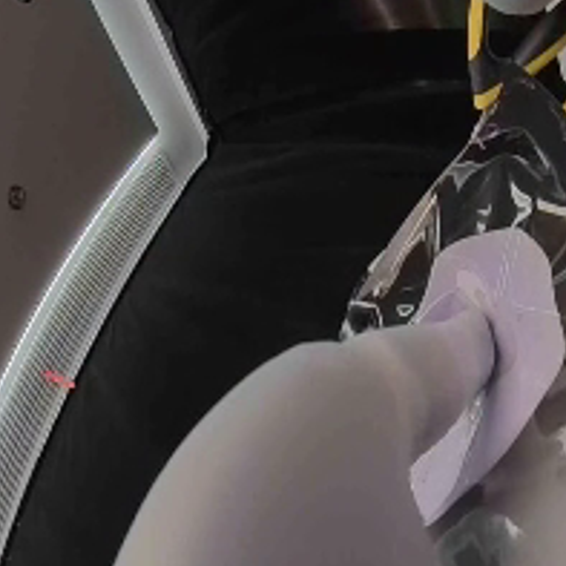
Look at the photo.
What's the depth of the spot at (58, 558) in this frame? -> roughly 939 millimetres
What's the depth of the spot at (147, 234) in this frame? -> roughly 1595 millimetres
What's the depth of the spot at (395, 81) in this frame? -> roughly 1282 millimetres
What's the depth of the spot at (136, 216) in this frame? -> roughly 1567 millimetres
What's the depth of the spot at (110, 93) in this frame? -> roughly 1441 millimetres
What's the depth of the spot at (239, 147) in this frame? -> roughly 1666 millimetres
